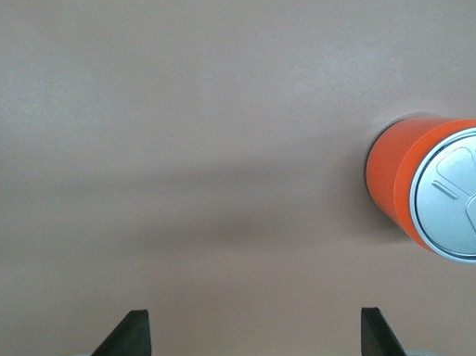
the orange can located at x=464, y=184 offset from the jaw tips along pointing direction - 252 millimeters
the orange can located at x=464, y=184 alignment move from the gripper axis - 226 millimeters to the right, then 30 millimeters up
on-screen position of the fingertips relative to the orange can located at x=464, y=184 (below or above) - below
